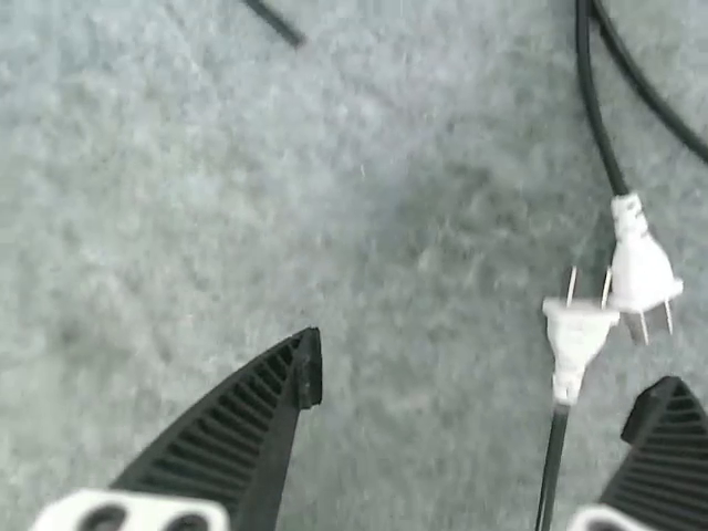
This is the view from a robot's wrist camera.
The distance from the camera to the point at 13,406 is 7 inches.
The scene depth at the point at 228,68 is 6 inches.
Looking through the camera, the point at 74,505 is about 3 inches away.
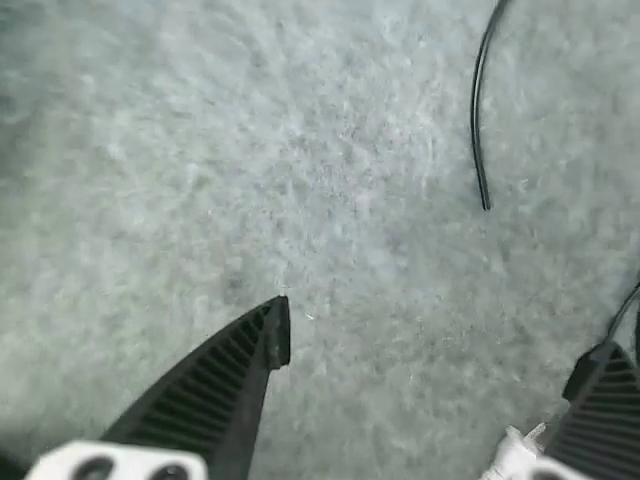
The distance from the camera to the point at 590,424 is 3 inches.
The scene depth at the point at 114,45 is 8 inches.
Looking through the camera, the point at 299,196 is about 8 inches away.
